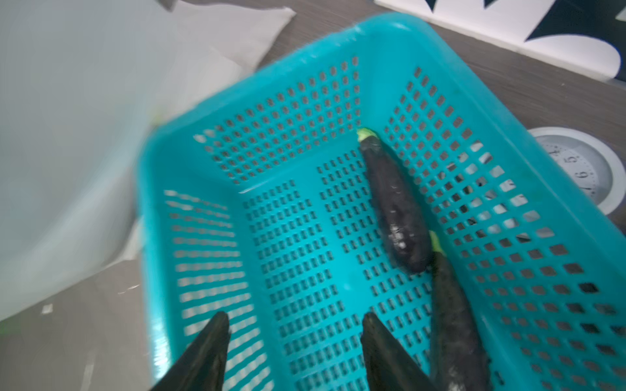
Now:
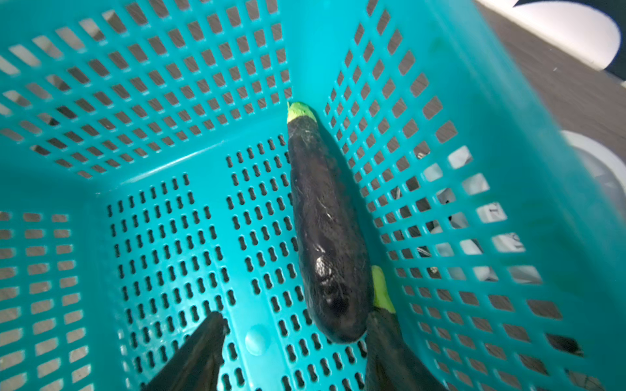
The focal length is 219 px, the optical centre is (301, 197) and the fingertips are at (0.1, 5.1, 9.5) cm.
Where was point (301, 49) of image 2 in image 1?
[370, 95]
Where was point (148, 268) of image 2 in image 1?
[273, 239]
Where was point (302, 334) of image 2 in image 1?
[381, 278]
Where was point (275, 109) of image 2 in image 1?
[349, 134]
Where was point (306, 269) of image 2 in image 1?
[382, 229]
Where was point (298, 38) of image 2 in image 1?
[368, 89]
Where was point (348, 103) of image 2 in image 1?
[403, 124]
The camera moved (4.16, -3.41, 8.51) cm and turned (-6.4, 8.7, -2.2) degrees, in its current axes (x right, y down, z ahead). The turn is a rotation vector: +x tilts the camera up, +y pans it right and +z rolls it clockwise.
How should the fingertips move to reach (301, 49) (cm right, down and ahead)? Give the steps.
Same point in image 1: (370, 95)
Lens distortion: small
Corrected for the turn = (370, 95) rotated by (6.4, -8.7, 2.2) degrees = (342, 70)
Parallax in x = 342 − 301 = 41 px
Pixels from centre = 342 − 301 = 41 px
Depth = (focal length × move right − pixels from centre × move ahead) ÷ parallax = (219 × 4.16 − 41 × 8.51) ÷ 41 = (911.04 − 348.91) ÷ 41 = 562.13 ÷ 41 = 13.7 cm
Right of the camera ≈ 0.0 cm
Down from the camera ≈ -8.7 cm
From the fingertips = (right, down, depth) − fingertips = (0.0, -8.7, 13.7) − (0.1, 5.1, 9.5) = (-0.1, -13.8, 4.2) cm
If I closed now, would that point be between the fingertips? no
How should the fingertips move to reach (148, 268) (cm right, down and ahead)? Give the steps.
Same point in image 1: (273, 239)
Lens distortion: small
Corrected for the turn = (273, 239) rotated by (6.4, -8.7, 2.2) degrees = (238, 213)
Parallax in x = 238 − 148 = 90 px
Pixels from centre = 238 − 301 = -63 px
Depth = (focal length × move right − pixels from centre × move ahead) ÷ parallax = (219 × 4.16 − (-63) × 8.51) ÷ 90 = (911.04 − (-536.13)) ÷ 90 = 1447.17 ÷ 90 = 16.1 cm
Right of the camera ≈ -11.2 cm
Down from the camera ≈ 4.9 cm
From the fingertips = (right, down, depth) − fingertips = (-11.2, 4.9, 16.1) − (0.1, 5.1, 9.5) = (-11.3, -0.2, 6.6) cm
If I closed now, would that point be between the fingertips? no
